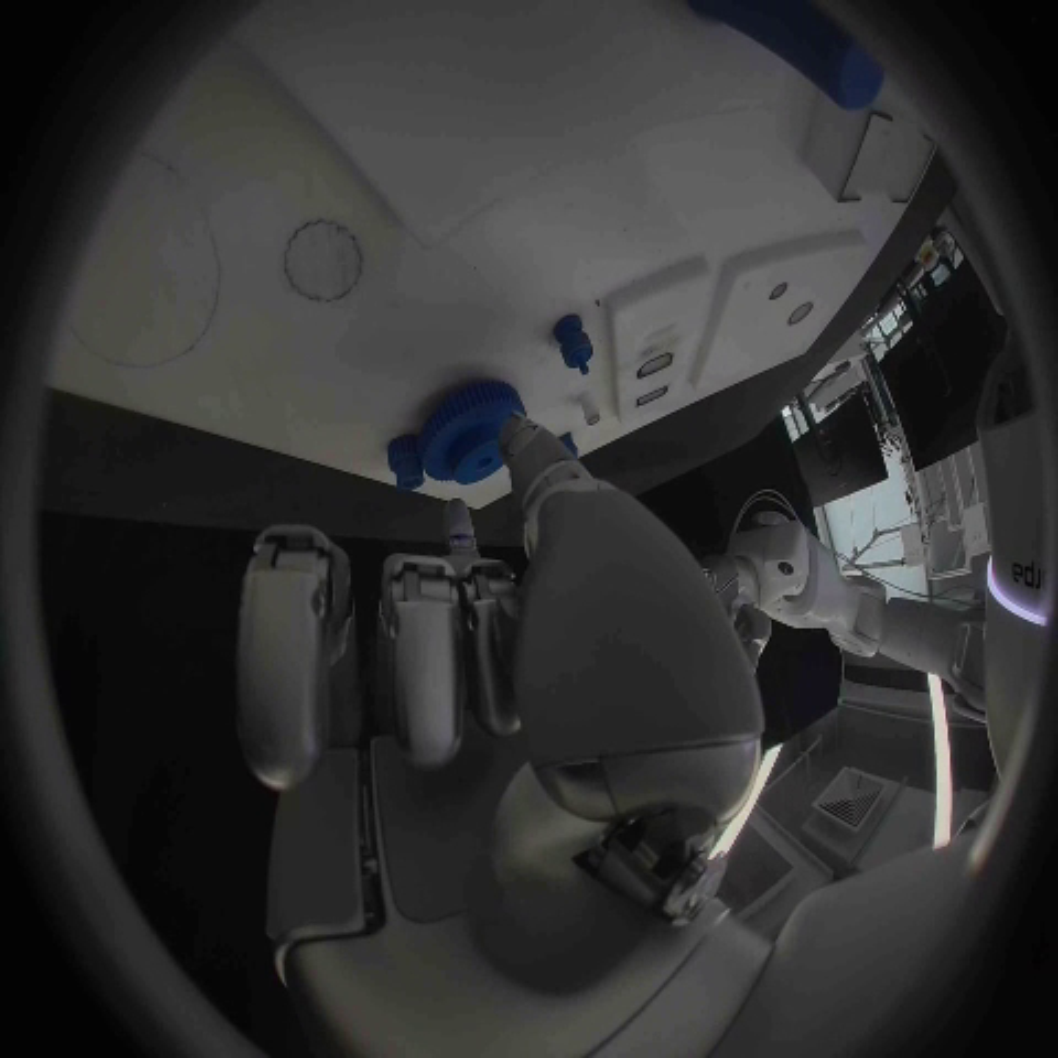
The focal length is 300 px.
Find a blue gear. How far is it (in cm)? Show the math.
Location: (461, 439)
Opposite edges: (447, 479), (489, 382)
Apparent span = sqrt((489 - 447)**2 + (479 - 382)**2) = 106 px
True span ~ 5.3 cm
Depth = focal length * true span / apparent span = 300 * 5.3 / 106 = 15.0 cm
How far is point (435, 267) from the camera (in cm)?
7.8
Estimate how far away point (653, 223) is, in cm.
8.1
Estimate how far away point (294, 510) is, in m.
0.17
